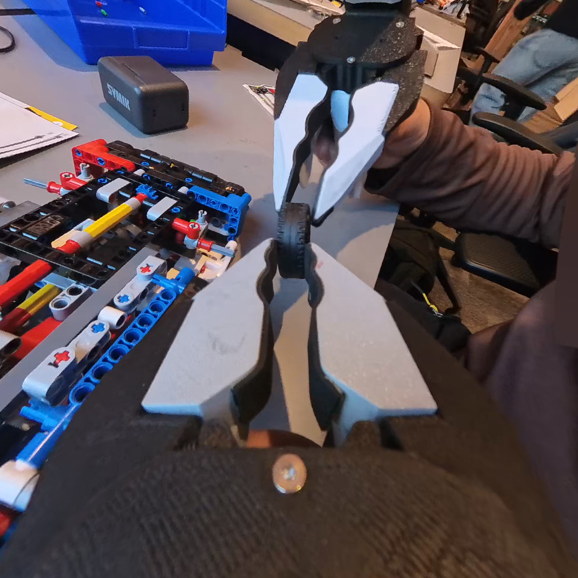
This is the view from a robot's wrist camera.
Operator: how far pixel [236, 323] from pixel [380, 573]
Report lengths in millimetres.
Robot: Best guess: 60 mm.
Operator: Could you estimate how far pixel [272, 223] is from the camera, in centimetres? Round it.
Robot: Its depth is about 27 cm.
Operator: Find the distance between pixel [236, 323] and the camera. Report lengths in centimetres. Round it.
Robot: Close to 9 cm.
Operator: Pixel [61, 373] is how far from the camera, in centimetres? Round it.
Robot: Depth: 10 cm.
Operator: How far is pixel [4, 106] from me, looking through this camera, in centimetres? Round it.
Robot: Looks like 26 cm.
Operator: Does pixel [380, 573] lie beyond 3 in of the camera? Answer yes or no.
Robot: no
